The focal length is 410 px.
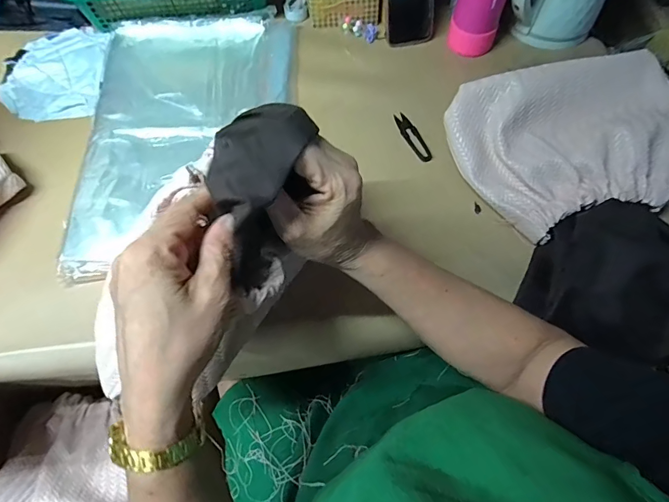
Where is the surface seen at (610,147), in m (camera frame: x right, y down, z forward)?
(0.356, -0.133, 0.512)

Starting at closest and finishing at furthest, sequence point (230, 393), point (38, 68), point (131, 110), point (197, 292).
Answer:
point (197, 292)
point (230, 393)
point (131, 110)
point (38, 68)

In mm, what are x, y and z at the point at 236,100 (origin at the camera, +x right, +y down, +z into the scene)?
(-148, -228, 621)

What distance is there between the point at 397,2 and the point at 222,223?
1.881 feet

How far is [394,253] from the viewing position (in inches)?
12.97

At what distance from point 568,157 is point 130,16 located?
716 mm

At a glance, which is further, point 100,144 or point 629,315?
point 100,144

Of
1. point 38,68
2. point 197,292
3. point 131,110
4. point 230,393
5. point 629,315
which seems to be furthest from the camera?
point 38,68

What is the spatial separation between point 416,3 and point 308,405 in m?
0.632

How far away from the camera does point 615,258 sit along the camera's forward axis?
486mm

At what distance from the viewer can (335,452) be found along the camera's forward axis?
17.28 inches

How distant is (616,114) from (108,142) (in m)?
0.695

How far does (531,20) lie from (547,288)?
468 millimetres

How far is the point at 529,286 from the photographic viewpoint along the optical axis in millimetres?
494

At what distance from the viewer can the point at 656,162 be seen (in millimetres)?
496

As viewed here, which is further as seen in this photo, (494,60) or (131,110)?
(494,60)

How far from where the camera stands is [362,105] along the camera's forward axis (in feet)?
2.088

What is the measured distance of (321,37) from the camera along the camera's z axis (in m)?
0.696

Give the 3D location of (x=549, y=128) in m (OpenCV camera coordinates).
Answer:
(0.289, -0.164, 0.538)

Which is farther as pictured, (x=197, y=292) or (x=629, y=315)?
(x=629, y=315)

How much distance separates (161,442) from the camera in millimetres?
227

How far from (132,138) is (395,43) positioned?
1.475 ft

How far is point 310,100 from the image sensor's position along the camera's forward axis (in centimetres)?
64.0
